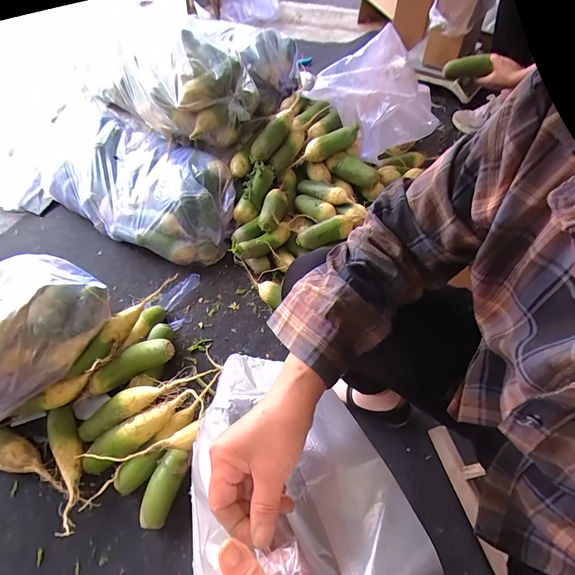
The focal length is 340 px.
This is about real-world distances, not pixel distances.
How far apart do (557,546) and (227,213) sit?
86.1 centimetres

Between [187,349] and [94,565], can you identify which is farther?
[187,349]

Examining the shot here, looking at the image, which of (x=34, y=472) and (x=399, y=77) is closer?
(x=34, y=472)

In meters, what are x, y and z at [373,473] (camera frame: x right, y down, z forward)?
(0.080, 0.174, 0.320)

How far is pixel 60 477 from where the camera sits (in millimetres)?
661

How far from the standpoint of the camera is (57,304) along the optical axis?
64.9 cm

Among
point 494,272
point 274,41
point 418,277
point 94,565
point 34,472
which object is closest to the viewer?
point 494,272

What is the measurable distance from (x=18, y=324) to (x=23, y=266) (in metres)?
0.149

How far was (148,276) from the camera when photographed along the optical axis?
3.160 feet

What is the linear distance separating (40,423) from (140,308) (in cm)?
34.2

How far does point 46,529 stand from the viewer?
2.047 feet

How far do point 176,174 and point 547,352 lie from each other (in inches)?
35.20

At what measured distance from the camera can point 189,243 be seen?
2.989 ft

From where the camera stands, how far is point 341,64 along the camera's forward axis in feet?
3.289

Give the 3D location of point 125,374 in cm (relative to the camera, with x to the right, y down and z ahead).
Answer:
(-33.8, 18.3, 71.2)

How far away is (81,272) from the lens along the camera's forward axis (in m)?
0.700

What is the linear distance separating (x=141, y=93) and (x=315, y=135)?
51.5cm

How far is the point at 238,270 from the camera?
0.945 metres

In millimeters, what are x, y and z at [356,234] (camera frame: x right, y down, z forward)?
(74, -57, 365)

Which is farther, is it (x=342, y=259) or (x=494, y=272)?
(x=342, y=259)

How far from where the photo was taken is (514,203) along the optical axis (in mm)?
233

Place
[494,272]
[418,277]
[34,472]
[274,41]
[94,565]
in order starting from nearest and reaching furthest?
[494,272] → [418,277] → [94,565] → [34,472] → [274,41]

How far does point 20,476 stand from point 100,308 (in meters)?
0.369
